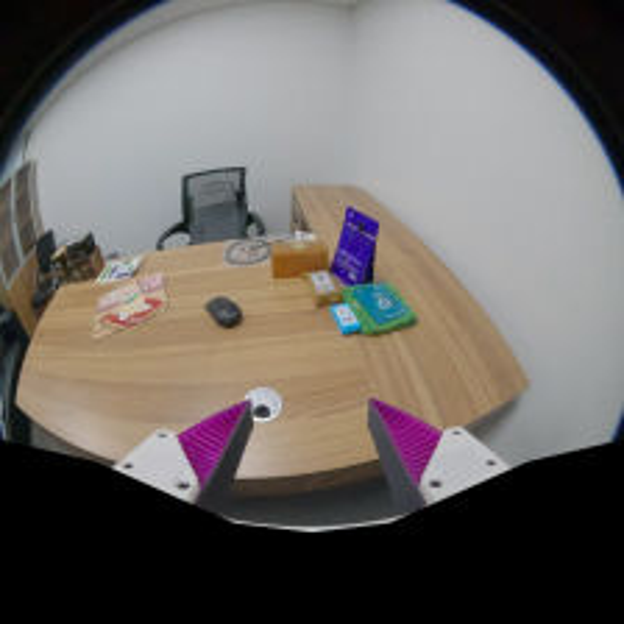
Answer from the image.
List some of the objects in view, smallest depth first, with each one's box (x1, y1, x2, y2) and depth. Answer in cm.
black computer mouse: [206, 295, 242, 329], 51.7 cm
small blue box: [332, 304, 362, 334], 54.4 cm
colorful card: [92, 273, 167, 340], 56.7 cm
green packet: [343, 281, 418, 334], 58.5 cm
small brown box: [304, 270, 343, 306], 60.0 cm
purple pouch: [332, 206, 379, 287], 62.4 cm
small brown box: [270, 240, 329, 279], 63.0 cm
colorful card: [98, 256, 145, 284], 67.6 cm
black office chair: [156, 167, 265, 251], 121.1 cm

